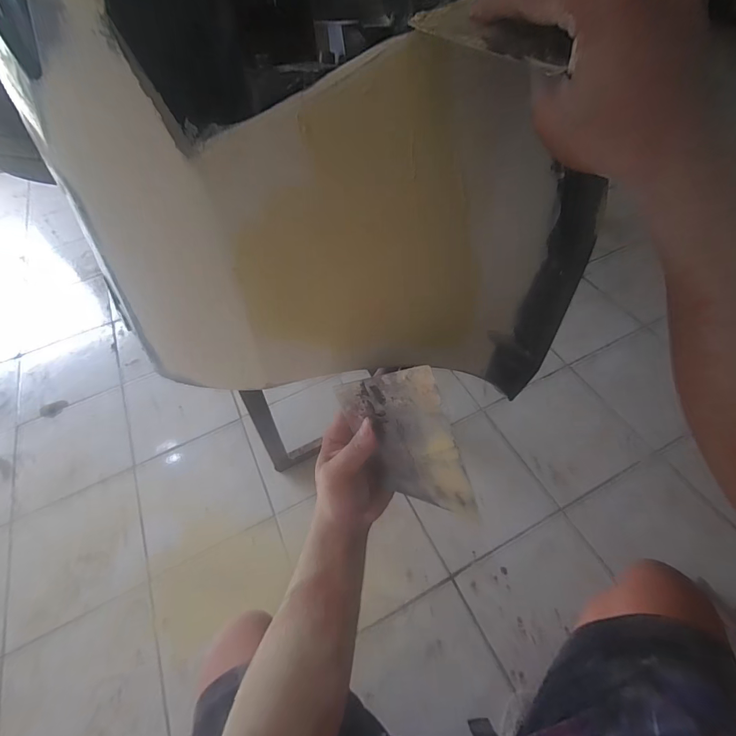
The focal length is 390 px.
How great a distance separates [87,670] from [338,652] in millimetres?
763

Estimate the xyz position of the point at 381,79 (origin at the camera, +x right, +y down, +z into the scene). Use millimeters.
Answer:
(8, -177, 237)

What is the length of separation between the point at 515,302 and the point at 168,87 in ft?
1.090

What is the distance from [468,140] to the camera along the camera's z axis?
0.938 feet

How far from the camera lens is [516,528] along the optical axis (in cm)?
87.7

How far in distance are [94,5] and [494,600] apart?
3.218 feet

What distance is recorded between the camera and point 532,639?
75.7cm

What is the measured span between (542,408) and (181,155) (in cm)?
103.2

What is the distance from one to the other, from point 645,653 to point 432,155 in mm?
577

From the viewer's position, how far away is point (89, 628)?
80.7 cm

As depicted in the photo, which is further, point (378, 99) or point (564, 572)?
point (564, 572)

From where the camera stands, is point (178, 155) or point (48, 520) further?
point (48, 520)

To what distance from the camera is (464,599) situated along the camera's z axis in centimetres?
80.2

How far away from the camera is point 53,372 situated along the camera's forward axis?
123.5 centimetres

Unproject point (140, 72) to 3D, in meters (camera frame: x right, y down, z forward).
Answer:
(-0.114, -0.148, 0.193)

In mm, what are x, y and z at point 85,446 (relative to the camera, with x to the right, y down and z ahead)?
(-780, 217, 1067)

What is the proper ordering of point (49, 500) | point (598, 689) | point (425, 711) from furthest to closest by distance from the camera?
point (49, 500) > point (425, 711) > point (598, 689)

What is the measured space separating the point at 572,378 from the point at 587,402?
72mm

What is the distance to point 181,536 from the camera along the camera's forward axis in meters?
0.904

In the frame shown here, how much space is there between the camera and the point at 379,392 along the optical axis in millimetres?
293

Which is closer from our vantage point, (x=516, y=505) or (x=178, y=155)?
(x=178, y=155)

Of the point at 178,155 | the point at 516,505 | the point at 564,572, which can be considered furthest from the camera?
the point at 516,505

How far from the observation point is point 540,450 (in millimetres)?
1000
